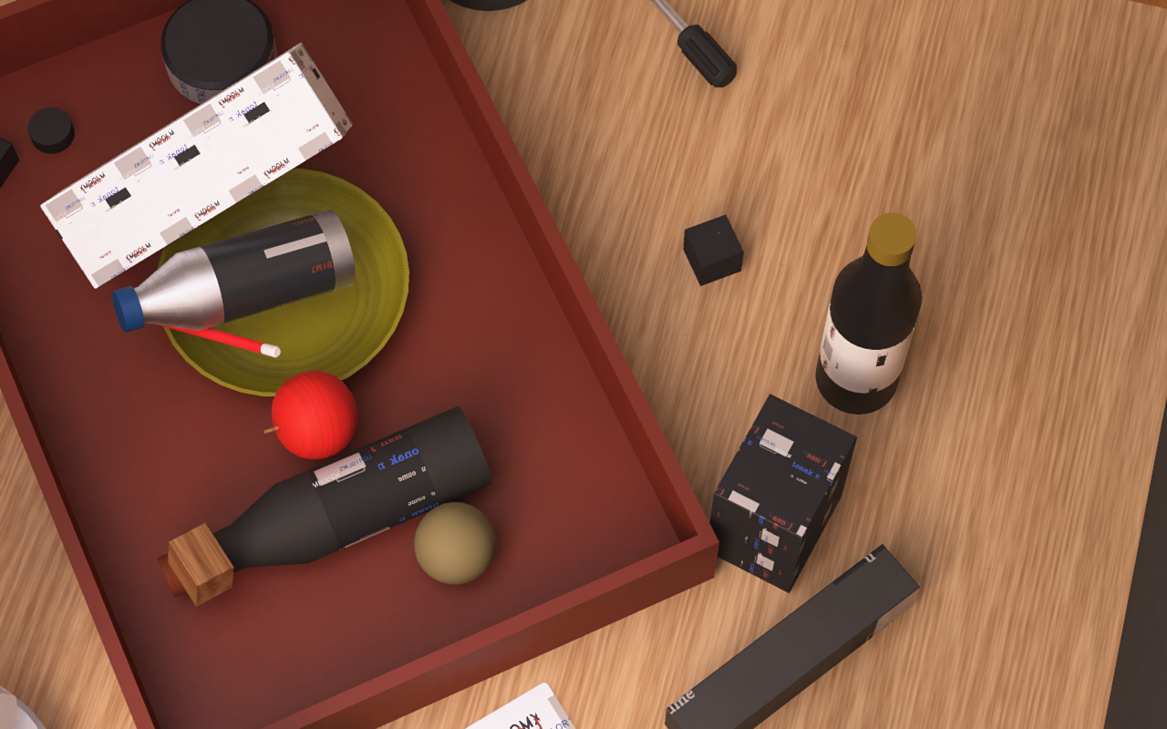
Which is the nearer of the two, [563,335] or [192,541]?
[192,541]

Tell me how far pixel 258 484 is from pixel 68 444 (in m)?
0.140

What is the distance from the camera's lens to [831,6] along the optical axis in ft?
6.244

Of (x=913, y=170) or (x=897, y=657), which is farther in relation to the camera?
(x=913, y=170)

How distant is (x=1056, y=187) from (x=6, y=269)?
782 mm

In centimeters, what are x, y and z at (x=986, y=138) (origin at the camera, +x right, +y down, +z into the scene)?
(30.4, -17.0, 185.7)

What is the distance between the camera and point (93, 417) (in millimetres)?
1764

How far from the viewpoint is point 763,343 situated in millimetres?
1790

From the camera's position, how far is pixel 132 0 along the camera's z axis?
1865 millimetres

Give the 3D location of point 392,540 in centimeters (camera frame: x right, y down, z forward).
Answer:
(-13.4, 12.4, 172.7)

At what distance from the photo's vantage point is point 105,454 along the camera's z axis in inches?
69.02

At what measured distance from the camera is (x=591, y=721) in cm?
167.8

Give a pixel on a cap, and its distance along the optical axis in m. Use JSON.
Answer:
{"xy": [51, 130], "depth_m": 1.842}

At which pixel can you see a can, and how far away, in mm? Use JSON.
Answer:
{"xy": [215, 46], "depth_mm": 1846}

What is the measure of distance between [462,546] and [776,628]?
0.219 meters

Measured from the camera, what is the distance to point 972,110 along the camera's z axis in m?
1.866

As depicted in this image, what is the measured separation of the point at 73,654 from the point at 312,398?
24.4cm

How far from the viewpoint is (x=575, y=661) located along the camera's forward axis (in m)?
1.694
